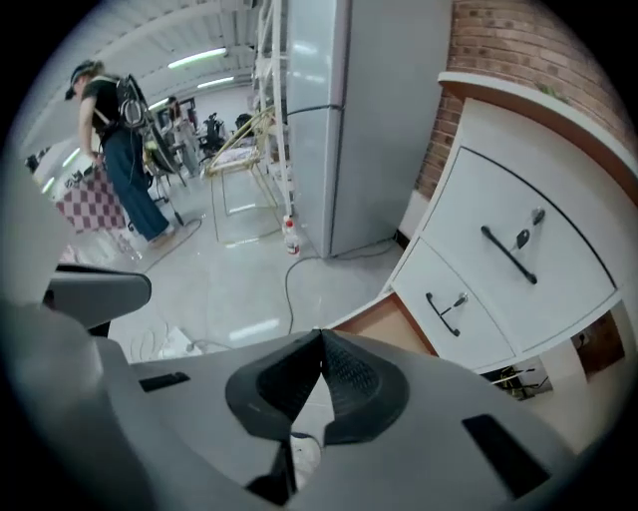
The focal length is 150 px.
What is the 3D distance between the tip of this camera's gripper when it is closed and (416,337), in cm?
51.7

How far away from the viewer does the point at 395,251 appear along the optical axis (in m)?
0.898

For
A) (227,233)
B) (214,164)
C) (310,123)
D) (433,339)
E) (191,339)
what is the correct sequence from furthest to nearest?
1. (227,233)
2. (214,164)
3. (191,339)
4. (310,123)
5. (433,339)

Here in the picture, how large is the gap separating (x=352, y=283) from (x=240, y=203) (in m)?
1.249

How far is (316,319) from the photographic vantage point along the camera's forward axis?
1.979 feet

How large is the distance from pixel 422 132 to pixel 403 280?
0.652m

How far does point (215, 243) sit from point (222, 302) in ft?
1.612

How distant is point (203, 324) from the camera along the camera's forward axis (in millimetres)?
548

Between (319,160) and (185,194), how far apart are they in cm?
223.6

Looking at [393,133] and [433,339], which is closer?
[433,339]

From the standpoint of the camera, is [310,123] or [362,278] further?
[362,278]

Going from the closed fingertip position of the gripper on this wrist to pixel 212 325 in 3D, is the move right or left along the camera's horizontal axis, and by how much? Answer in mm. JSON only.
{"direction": "left", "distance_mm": 474}

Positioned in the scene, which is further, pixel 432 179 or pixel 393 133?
pixel 432 179

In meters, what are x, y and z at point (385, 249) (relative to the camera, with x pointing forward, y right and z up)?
(0.906, 0.408, 0.032)

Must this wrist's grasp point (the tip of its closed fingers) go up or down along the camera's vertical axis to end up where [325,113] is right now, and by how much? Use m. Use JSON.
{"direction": "up", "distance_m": 0.459}

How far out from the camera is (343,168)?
47.3cm

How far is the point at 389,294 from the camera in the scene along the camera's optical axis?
449 mm

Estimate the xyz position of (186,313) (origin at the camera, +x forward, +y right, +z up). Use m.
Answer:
(0.572, -0.662, -0.296)

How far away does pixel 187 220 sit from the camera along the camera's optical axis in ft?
3.712

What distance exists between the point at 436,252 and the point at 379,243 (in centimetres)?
70.3

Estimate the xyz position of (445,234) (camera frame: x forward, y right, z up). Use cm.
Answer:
(22.9, 22.8, 3.7)

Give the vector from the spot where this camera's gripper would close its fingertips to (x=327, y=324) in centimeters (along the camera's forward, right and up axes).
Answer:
(48.3, 3.5, -24.0)

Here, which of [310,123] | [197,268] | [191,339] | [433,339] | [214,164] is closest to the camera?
[433,339]

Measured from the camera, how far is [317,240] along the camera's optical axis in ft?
2.428

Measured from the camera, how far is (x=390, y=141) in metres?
0.461

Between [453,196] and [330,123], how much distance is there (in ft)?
1.229

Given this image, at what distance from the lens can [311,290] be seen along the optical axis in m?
0.699
